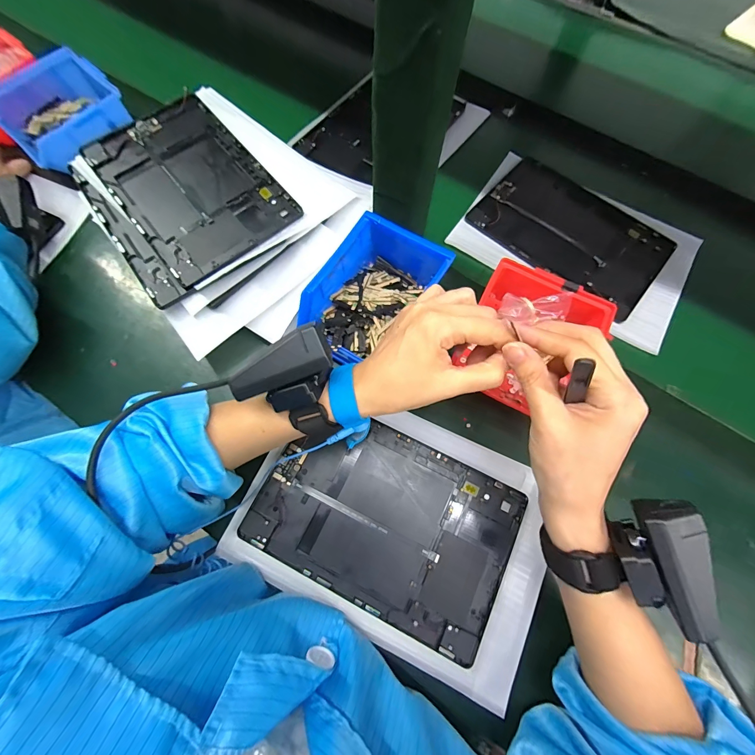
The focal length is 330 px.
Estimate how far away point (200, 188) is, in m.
0.38
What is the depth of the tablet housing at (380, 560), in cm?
32.1
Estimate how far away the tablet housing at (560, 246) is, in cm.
44.1
